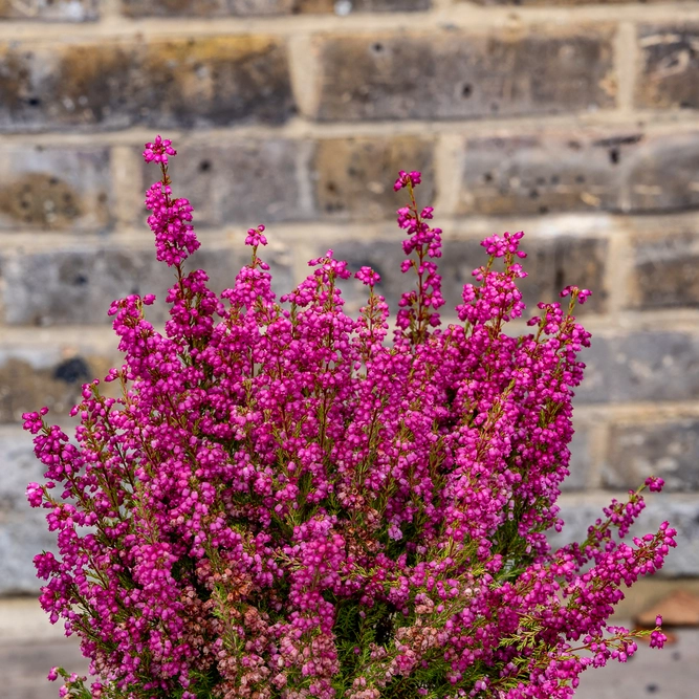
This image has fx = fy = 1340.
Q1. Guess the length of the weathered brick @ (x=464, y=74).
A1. 213 mm

